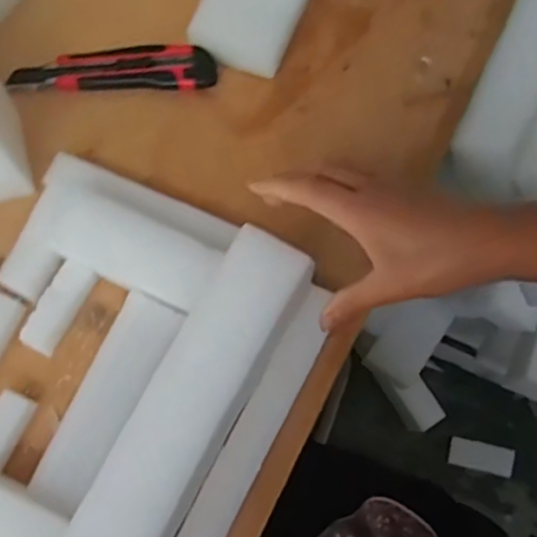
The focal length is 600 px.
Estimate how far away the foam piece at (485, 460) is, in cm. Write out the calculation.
Edge pixels: (449, 449), (513, 465)
Real size parallel to the image plane ≈ 12.3 cm
Size in pixels = sqrt((513 - 449)^2 + (465 - 449)^2) = 66 px
Distance from the camera = focal length * real size / size in pixels = 600 * 12.3 / 66 = 111.8 cm
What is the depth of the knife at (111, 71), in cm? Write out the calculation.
Edge pixels: (14, 69), (218, 67)
Real size parallel to the image plane ≈ 18.1 cm
Size in pixels = sqrt((218 - 14)^2 + (69 - 67)^2) = 204 px
Distance from the camera = focal length * real size / size in pixels = 600 * 18.1 / 204 = 53.2 cm
